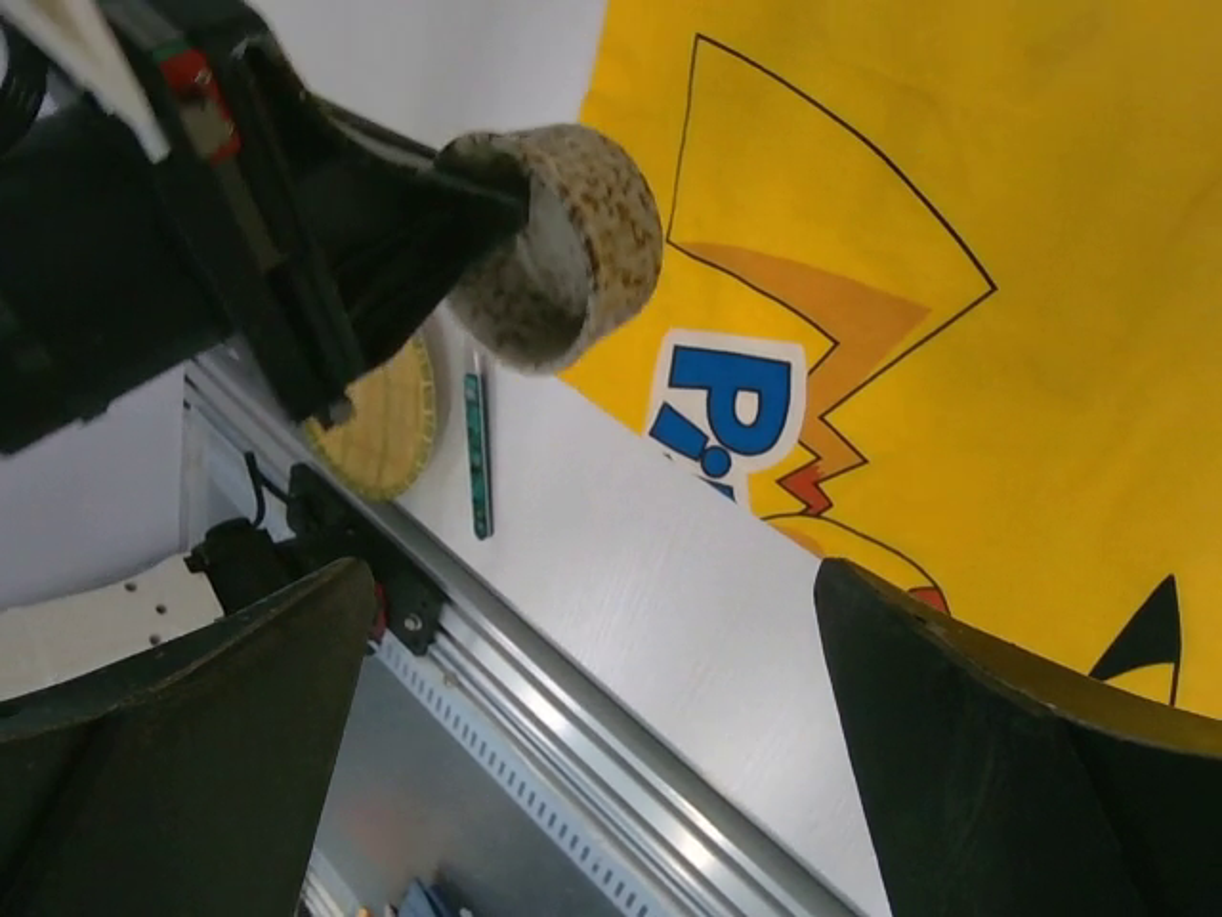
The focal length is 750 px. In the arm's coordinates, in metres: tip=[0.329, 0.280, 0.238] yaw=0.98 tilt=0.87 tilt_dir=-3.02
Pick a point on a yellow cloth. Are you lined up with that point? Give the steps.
Yellow cloth: at (944, 209)
Spot straight below the gripper: (912, 410)
Gap right in the picture: about 0.005 m
Gap up in the picture: about 0.082 m
Picture right, in the arm's axes = (cos(yaw), sin(yaw)) = (cos(0.98), sin(0.98)) = (0.557, 0.830)
Picture up, in the arm's axes = (-sin(yaw), cos(yaw)) = (-0.830, 0.557)
Move = gap right * picture right + gap up * picture up = 0.005 * (0.557, 0.830) + 0.082 * (-0.830, 0.557) = (-0.065, 0.050) m
New position = tip + move = (0.329, 0.280) + (-0.065, 0.050) = (0.264, 0.330) m
Distance to move = sqrt((-0.065)^2 + 0.050^2) = 0.082 m
Lined up (within 0.02 m)? 0.082 >= 0.02, so no
